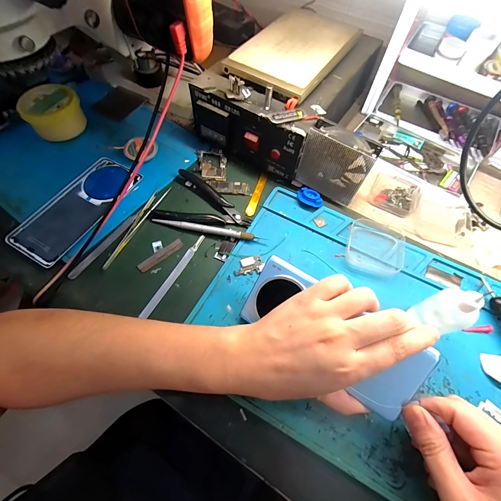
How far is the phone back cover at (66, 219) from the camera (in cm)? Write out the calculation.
Edge pixels: (24, 255), (124, 166)
True size across the view ≈ 17.0 cm
Size in pixels = √((124 - 24)² + (255 - 166)²) = 134 px
Focal length ≈ 270 px
Depth = focal length × true size / size in pixels = 270 × 17.0 / 134 = 34.3 cm
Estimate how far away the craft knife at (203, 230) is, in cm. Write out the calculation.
Edge pixels: (151, 219), (255, 237)
True size across the view ≈ 13.0 cm
Size in pixels = √((255 - 151)² + (237 - 219)²) = 106 px
Depth = focal length × true size / size in pixels = 270 × 13.0 / 106 = 33.1 cm
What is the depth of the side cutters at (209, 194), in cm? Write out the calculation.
Edge pixels: (180, 169), (244, 226)
True size across the view ≈ 11.2 cm
Size in pixels = √((244 - 180)² + (226 - 169)²) = 86 px
Depth = focal length × true size / size in pixels = 270 × 11.2 / 86 = 35.2 cm
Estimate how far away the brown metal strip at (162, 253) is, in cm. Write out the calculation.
Edge pixels: (139, 270), (181, 240)
True size across the view ≈ 6.2 cm
Size in pixels = √((181 - 139)² + (270 - 240)²) = 52 px
Depth = focal length × true size / size in pixels = 270 × 6.2 / 52 = 32.2 cm
